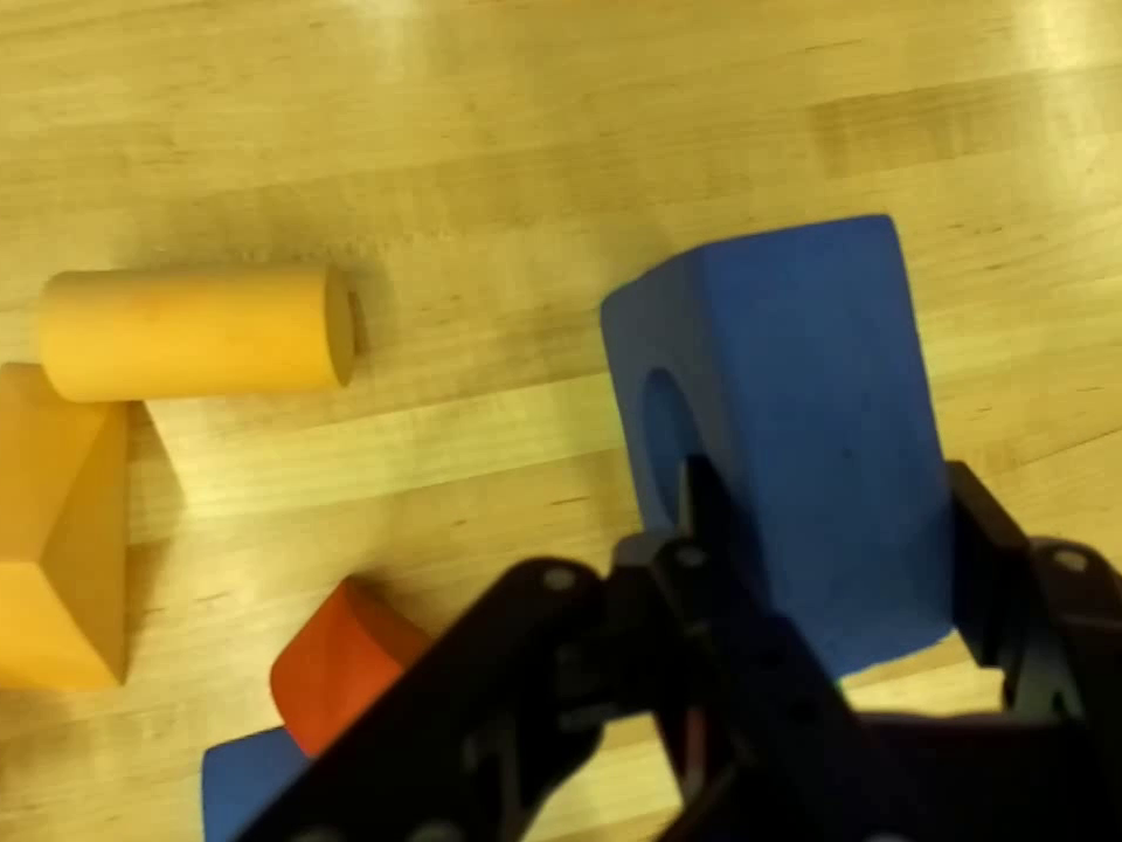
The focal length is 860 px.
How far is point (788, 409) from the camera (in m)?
0.142
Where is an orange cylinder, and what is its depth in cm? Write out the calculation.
Position in the image: (184, 331)
Endpoints: (194, 269), (199, 394)
Apparent span = √((199 - 194)² + (394 - 269)²) = 125 px
Physical span ≈ 3.5 cm
Distance from the camera = focal length × physical span / apparent span = 860 × 3.5 / 125 = 24.1 cm
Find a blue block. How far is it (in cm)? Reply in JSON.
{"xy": [760, 335], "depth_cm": 14.1}
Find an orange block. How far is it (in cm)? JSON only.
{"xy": [354, 647], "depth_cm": 25.5}
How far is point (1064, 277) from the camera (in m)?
0.321
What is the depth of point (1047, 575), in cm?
12.1
